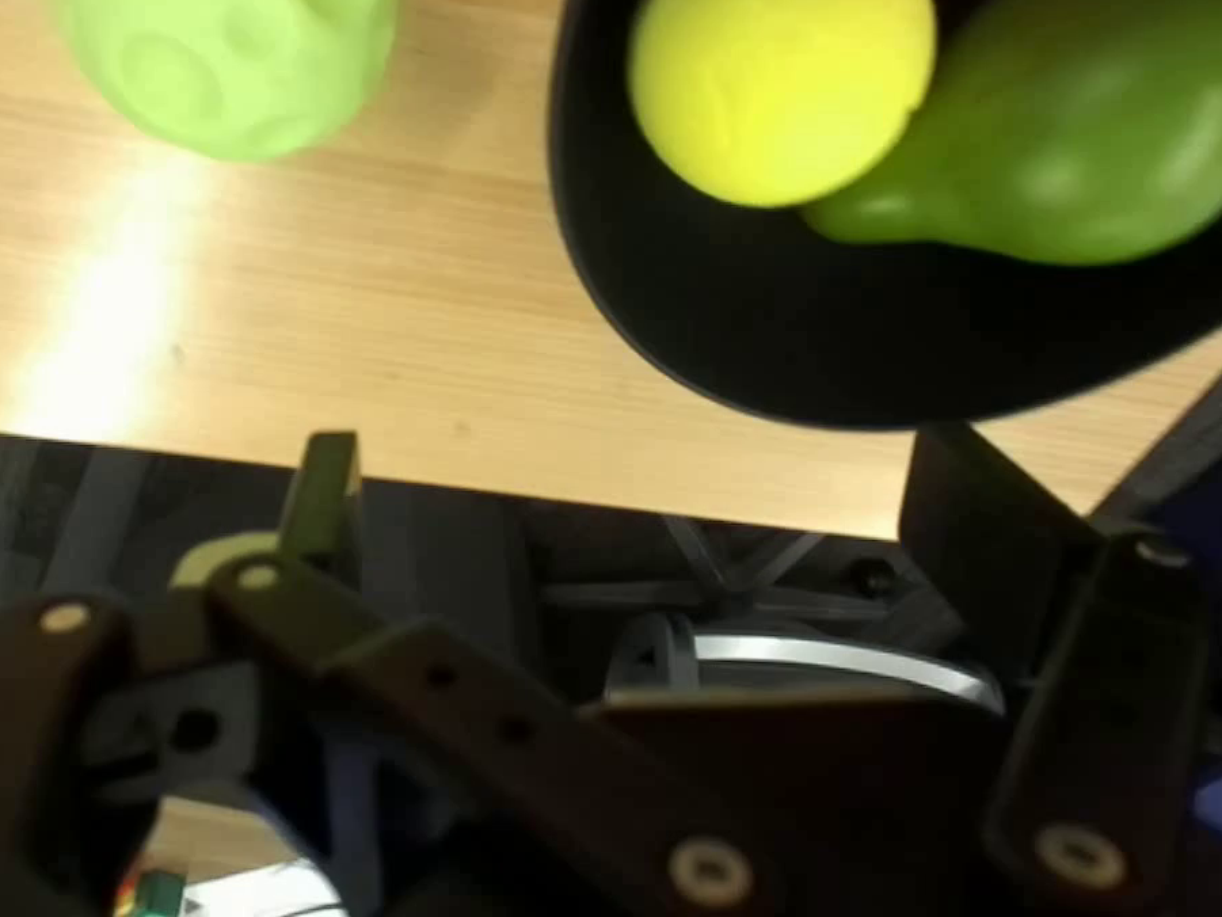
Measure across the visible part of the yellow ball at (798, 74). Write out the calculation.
Real size ≈ 5.5 cm
Opposite edges: (628, 74), (931, 74)
Size in the image = 931 - 628 = 303 px
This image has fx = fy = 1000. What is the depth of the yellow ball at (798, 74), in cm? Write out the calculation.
Depth = focal length * real size / size in the image = 1000 * 5.5 / 303 = 18.2 cm
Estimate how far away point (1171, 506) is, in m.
1.561
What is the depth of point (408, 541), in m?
1.281
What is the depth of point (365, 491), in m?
1.279
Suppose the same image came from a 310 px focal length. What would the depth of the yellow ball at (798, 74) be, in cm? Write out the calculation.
Depth = focal length * real size / size in the image = 310 * 5.5 / 303 = 5.6 cm
